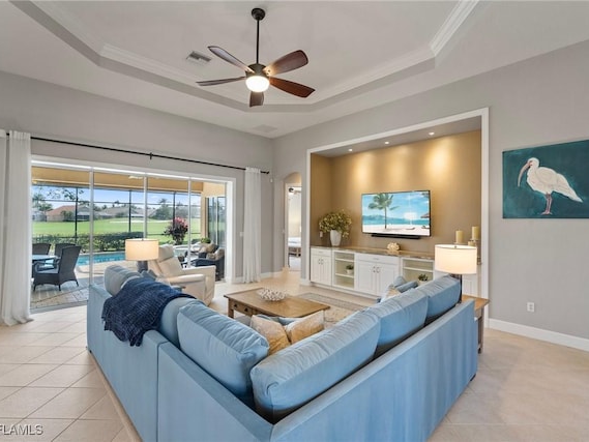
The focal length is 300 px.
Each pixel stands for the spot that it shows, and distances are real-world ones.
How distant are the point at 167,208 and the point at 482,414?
5.69 m

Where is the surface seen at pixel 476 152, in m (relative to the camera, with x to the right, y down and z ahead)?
(2.81, -1.05, 4.49)

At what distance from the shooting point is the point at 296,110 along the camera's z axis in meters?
5.34

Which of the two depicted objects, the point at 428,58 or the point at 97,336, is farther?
the point at 428,58

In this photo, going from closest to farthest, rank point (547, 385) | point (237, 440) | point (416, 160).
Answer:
1. point (237, 440)
2. point (547, 385)
3. point (416, 160)

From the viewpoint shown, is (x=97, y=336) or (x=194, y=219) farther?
(x=194, y=219)

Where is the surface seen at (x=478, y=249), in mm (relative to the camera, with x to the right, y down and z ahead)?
(2717, 426, 4283)

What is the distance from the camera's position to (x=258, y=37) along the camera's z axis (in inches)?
128

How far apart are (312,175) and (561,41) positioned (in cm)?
410

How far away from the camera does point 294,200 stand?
11.6 m

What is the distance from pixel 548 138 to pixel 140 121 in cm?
596

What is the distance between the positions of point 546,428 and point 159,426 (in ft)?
8.10

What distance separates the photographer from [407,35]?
3445mm

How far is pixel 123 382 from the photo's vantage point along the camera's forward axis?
6.79ft

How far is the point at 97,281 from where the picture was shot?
517 cm

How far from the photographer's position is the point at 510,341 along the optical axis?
3.34 m

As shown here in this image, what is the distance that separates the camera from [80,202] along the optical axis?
16.3ft

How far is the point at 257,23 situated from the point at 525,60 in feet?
10.5

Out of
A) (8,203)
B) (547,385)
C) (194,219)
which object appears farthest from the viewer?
(194,219)

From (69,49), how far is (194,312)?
371cm

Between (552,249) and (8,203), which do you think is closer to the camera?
(552,249)

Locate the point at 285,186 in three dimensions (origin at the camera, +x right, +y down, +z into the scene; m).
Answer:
(-0.23, -0.87, 7.54)

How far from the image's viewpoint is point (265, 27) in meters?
3.36
